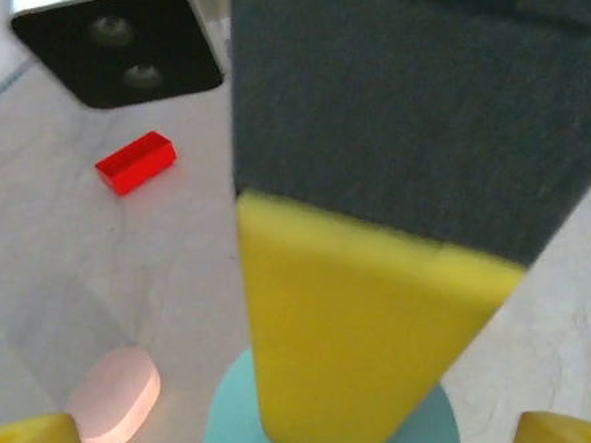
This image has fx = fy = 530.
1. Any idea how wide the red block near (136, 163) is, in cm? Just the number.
3.6
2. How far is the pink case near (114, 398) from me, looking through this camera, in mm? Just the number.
295
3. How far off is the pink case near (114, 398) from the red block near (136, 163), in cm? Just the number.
22.2
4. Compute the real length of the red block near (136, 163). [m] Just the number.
0.067
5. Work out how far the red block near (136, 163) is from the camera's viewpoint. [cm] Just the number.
45.0
